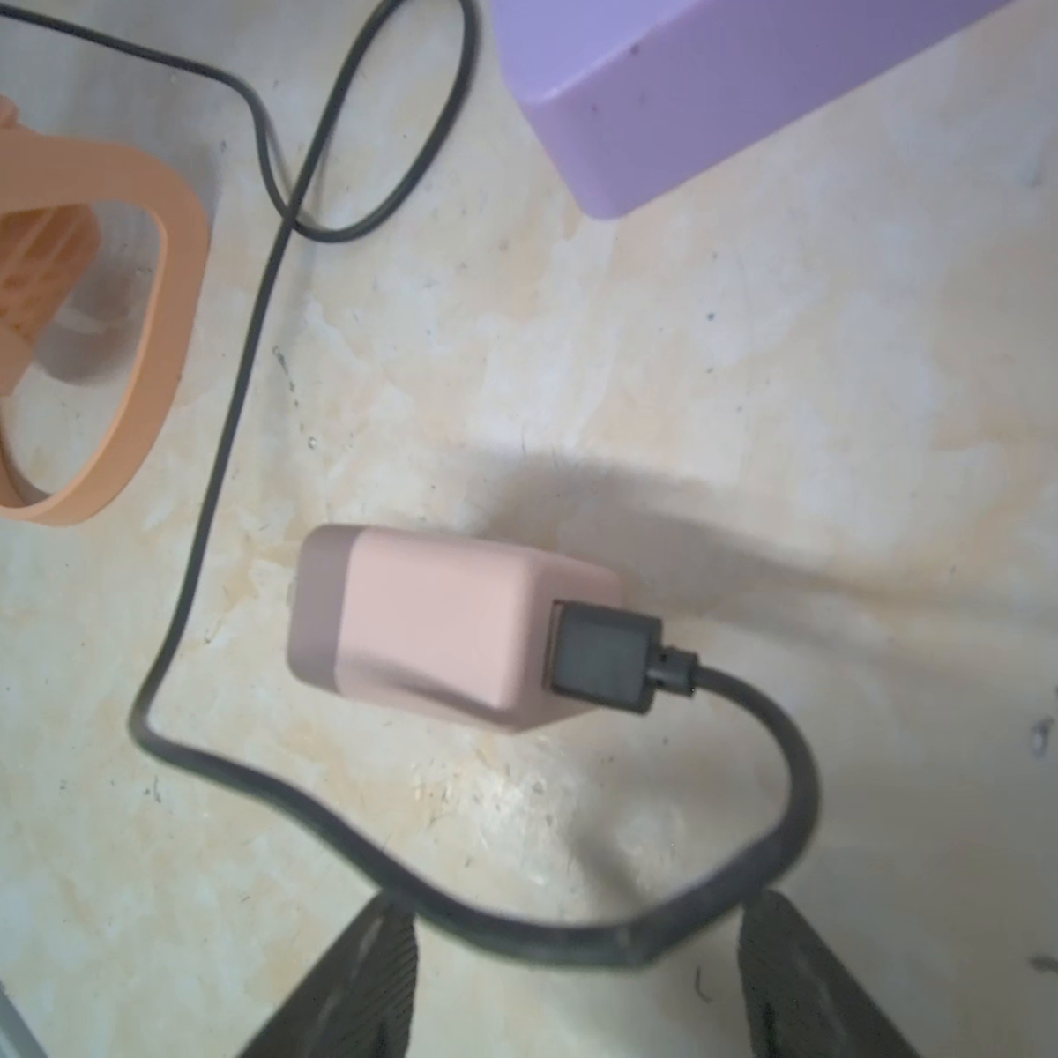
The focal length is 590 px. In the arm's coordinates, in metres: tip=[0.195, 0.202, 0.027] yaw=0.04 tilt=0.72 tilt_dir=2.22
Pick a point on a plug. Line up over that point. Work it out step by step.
Plug: pixel (443, 633)
Spot straight below the gripper: (615, 860)
Offset right in the image ~ -0.009 m
Offset up in the image ~ 0.038 m
Image right, in the arm's axes = (cos(yaw), sin(yaw)) = (cos(0.04), sin(0.04)) = (0.999, 0.040)
Image up, in the arm's axes = (-sin(yaw), cos(yaw)) = (-0.040, 0.999)
Move = offset right * image right + offset up * image up = -0.009 * (0.999, 0.040) + 0.038 * (-0.040, 0.999) = (-0.011, 0.038) m
New position = tip + move = (0.195, 0.202) + (-0.011, 0.038) = (0.184, 0.240) m
Distance to move = sqrt((-0.011)**2 + 0.038**2) = 0.040 m
Lined up before moving (within 0.02 m)? 0.040 >= 0.02, so no
